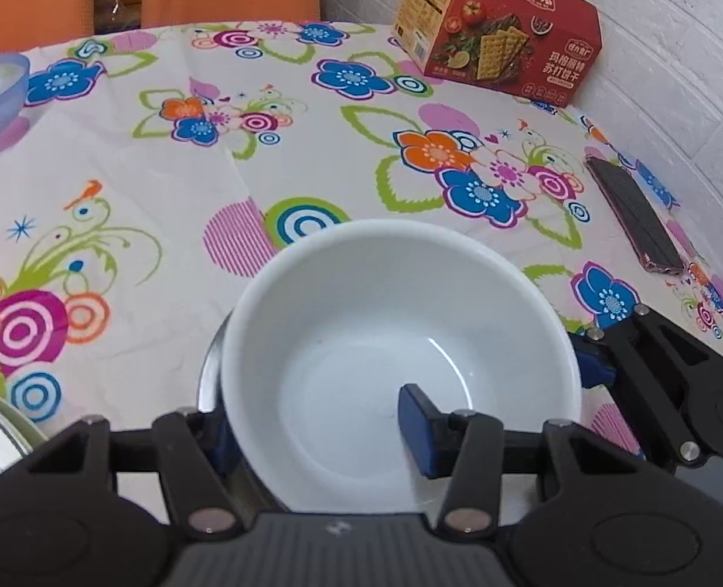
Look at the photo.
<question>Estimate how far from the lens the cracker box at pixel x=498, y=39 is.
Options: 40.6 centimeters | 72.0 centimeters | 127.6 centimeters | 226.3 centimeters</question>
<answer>40.6 centimeters</answer>
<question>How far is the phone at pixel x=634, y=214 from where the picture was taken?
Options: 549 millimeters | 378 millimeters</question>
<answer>378 millimeters</answer>
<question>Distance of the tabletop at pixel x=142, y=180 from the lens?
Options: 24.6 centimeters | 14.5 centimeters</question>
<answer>24.6 centimeters</answer>
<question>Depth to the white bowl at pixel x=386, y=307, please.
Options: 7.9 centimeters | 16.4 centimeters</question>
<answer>16.4 centimeters</answer>
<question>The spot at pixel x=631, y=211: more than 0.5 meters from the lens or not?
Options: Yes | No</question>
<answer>No</answer>
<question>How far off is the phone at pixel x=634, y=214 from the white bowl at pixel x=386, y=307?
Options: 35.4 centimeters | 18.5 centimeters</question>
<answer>35.4 centimeters</answer>
